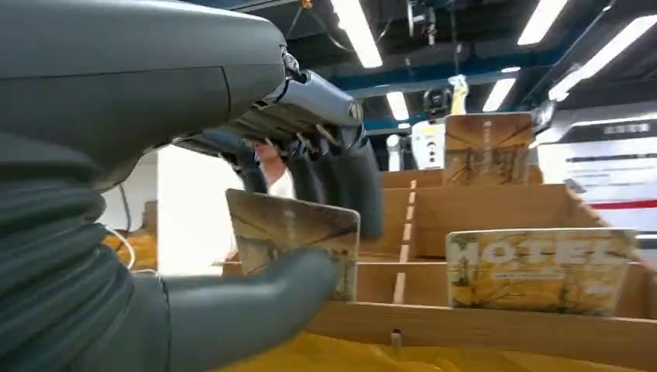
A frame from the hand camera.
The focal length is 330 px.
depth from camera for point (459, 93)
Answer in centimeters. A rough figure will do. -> Approx. 200 centimeters.
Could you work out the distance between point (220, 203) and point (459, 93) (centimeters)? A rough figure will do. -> Approx. 175 centimeters.
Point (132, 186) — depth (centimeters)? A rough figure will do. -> Approx. 79 centimeters.
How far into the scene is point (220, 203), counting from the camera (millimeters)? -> Approx. 690 millimeters.
